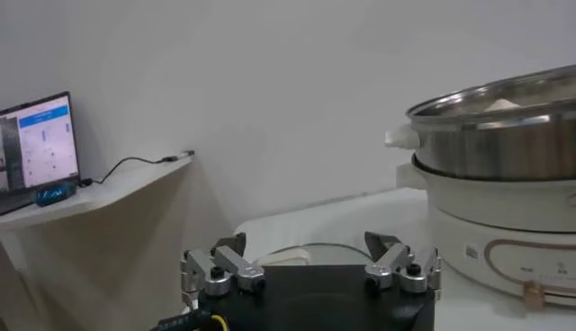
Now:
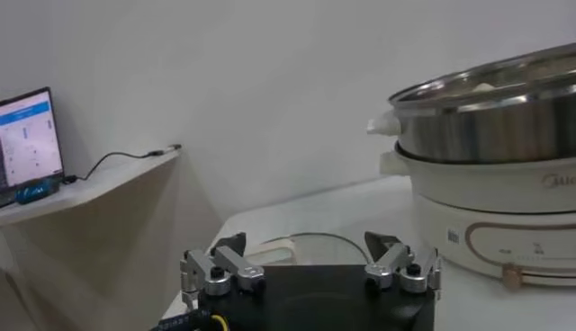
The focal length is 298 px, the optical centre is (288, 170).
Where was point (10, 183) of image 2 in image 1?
[27, 185]
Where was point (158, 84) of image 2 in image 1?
[175, 91]
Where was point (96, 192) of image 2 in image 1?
[114, 196]
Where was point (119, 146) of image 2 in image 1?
[134, 150]
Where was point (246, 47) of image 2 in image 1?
[262, 56]
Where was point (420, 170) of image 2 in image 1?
[438, 184]
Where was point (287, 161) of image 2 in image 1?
[299, 170]
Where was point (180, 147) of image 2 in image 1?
[193, 153]
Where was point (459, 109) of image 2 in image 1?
[479, 126]
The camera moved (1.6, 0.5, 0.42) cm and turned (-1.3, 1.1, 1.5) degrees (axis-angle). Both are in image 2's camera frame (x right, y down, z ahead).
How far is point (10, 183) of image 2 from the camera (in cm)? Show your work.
In image 1: (27, 185)
Lens distortion: small
Without the rotation = (27, 185) rotated by (1.3, -1.1, -1.5) degrees = (17, 185)
Disparity in x = 17 − 10 = 7 px, too small to triangulate
Estimated depth ≈ 77.0 cm
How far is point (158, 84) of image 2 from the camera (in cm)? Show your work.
In image 1: (175, 91)
Lens distortion: small
Without the rotation = (175, 91) rotated by (1.3, -1.1, -1.5) degrees = (166, 86)
Disparity in x = 166 − 158 = 8 px, too small to triangulate
Estimated depth ≈ 74.2 cm
